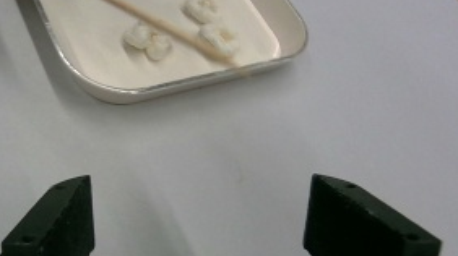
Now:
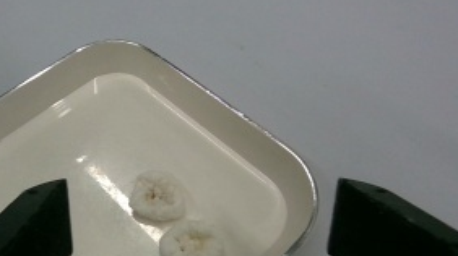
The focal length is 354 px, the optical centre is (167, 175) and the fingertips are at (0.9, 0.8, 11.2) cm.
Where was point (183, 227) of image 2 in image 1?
[218, 26]
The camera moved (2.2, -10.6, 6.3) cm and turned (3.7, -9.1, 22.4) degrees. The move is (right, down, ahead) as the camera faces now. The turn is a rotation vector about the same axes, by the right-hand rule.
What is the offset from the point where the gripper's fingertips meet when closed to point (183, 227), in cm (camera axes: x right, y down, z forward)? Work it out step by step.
In image 1: (218, 26)
Lens distortion: small
Corrected for the turn = (218, 26) rotated by (-3.7, 9.1, -22.4) degrees = (216, 30)
Disparity in y = 30 - 227 = -197 px
Pixels from centre = 30 - 175 = -145 px
Depth = (focal length * move down - pixels from centre * move ahead) / disparity = (354 * (-10.6) - (-145) * 6.3) / (-197) = (-3752.4 - (-913.5)) / (-197) = -2838.9 / (-197) = 14.4 cm
Right of the camera = (x - centre x) * depth / focal length = (183 - 167) * 14.4 / 354 = 0.7 cm
Down from the camera = (y - centre y) * depth / focal length = (227 - 175) * 14.4 / 354 = 2.1 cm
From the fingertips = (right, down, depth) - fingertips = (0.7, 2.1, 14.4) - (0.9, 0.8, 11.2) = (-0.2, 1.3, 3.2) cm
If I closed now, would that point be between the fingertips? no
